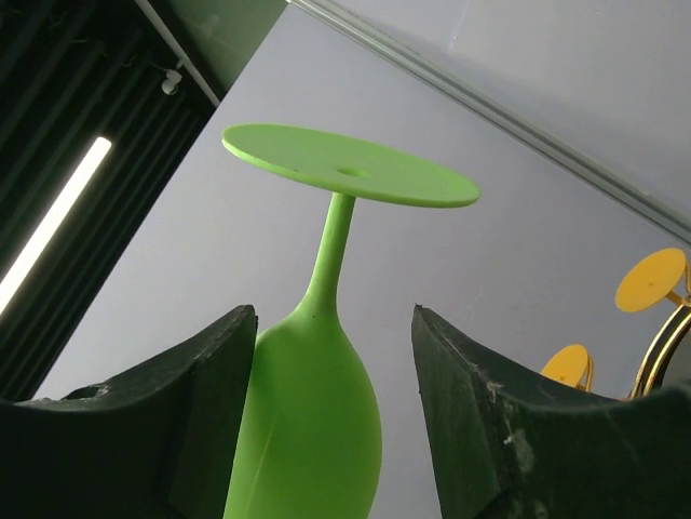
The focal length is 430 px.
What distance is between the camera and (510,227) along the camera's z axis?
0.815 metres

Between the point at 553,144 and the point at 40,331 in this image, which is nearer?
the point at 553,144

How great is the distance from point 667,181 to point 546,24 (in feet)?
1.178

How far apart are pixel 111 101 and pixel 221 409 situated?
101.43 inches

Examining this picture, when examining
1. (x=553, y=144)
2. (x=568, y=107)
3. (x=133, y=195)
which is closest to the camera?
(x=568, y=107)

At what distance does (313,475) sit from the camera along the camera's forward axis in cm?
13.0

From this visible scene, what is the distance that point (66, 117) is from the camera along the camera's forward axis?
81.19 inches

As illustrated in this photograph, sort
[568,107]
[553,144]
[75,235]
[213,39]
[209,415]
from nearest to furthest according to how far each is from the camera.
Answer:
[209,415] < [568,107] < [553,144] < [213,39] < [75,235]

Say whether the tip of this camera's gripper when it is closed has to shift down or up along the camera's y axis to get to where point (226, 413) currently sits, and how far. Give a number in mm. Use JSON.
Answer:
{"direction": "down", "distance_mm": 20}

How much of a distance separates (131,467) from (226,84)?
2.811m

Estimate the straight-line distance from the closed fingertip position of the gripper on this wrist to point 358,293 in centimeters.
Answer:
67.3

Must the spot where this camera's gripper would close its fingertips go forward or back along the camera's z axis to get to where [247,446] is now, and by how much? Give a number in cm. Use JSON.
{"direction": "back", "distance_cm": 1.9}

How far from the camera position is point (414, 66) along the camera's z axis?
813 mm

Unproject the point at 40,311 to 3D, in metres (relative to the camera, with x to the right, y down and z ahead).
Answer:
(-1.726, 0.274, 2.421)

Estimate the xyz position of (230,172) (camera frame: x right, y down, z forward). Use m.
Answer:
(-0.215, -0.181, 0.834)

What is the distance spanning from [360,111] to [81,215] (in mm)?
2151

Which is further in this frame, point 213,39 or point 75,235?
point 75,235

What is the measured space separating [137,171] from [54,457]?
113.45 inches

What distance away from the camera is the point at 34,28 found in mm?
1691

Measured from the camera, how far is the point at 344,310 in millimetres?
819

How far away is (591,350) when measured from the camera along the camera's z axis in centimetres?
79.8

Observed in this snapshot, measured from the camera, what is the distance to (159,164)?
2.719 meters

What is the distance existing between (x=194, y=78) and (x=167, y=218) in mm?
2029

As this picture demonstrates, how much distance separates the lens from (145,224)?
840 millimetres

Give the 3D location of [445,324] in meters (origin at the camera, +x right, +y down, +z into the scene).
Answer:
(0.031, 0.018, 0.123)

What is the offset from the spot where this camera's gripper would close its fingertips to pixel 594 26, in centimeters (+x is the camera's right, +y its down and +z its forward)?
(32.3, -31.7, 37.9)

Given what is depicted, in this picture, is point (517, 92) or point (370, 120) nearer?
point (517, 92)
